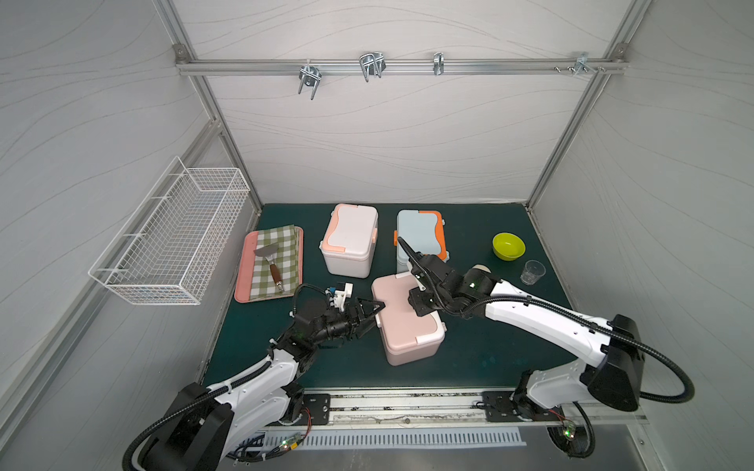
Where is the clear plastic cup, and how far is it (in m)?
(533, 269), 0.997 m
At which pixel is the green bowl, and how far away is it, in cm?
(507, 246), 108.3 cm
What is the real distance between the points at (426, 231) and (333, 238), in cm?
30.6
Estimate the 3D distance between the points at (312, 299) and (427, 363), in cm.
40.3
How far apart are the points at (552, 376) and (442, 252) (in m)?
0.421
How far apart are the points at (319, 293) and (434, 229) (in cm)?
42.4
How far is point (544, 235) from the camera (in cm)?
119.8
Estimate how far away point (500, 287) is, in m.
0.527
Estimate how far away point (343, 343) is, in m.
0.698
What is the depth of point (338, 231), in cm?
95.2
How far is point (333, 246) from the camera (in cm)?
92.7
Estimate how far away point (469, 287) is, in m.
0.540
